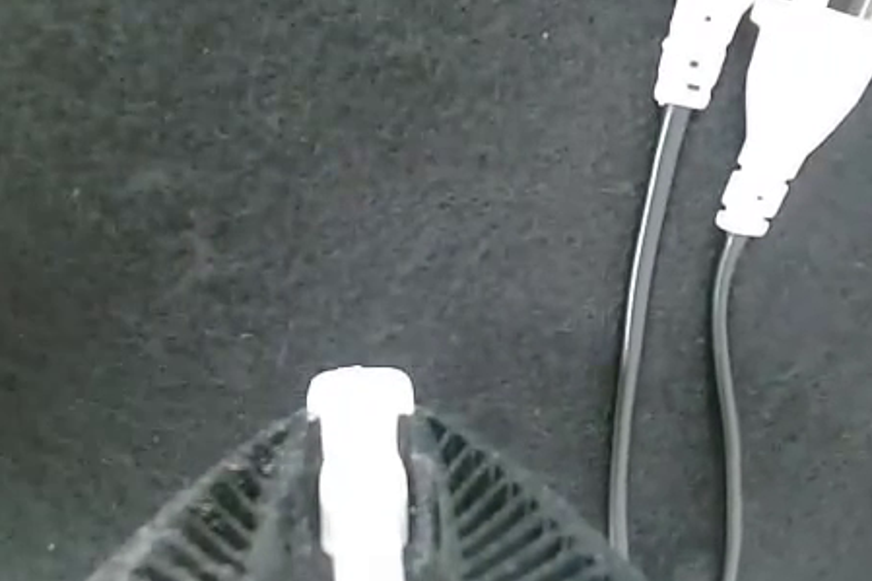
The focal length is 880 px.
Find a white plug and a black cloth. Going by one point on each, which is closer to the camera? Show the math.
White plug: pixel (362, 519), depth ≈ 12.2 cm
Black cloth: pixel (100, 160), depth ≈ 14.9 cm
Comparison: 12.2 < 14.9
Closer to the camera: white plug
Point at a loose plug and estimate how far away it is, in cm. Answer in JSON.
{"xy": [822, 51], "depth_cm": 14.6}
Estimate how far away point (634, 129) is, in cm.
15.4
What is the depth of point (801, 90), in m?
0.148
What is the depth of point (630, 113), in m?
0.153
